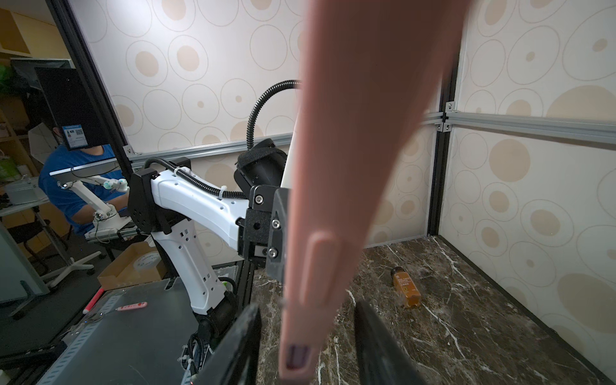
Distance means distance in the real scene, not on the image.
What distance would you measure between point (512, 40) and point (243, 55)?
68.0cm

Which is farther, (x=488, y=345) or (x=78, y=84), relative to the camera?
(x=78, y=84)

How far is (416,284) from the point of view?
0.648 meters

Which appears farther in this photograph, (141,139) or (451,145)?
(451,145)

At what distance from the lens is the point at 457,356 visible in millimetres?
471

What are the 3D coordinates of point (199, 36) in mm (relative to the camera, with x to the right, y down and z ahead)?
(-297, -392, 588)

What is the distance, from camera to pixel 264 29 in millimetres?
602

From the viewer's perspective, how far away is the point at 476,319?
0.535 meters

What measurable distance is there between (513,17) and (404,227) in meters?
0.654

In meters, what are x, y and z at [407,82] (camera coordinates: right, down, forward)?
(0.013, -0.014, 0.029)

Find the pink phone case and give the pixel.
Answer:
(350, 166)

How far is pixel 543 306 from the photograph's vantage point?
528 millimetres

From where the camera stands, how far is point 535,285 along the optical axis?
542 millimetres

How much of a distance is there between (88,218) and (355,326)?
1640mm

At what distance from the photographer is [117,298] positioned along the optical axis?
73.3 cm

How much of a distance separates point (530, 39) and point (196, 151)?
888 mm

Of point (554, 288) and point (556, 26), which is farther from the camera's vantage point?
point (554, 288)

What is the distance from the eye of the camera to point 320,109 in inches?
1.28
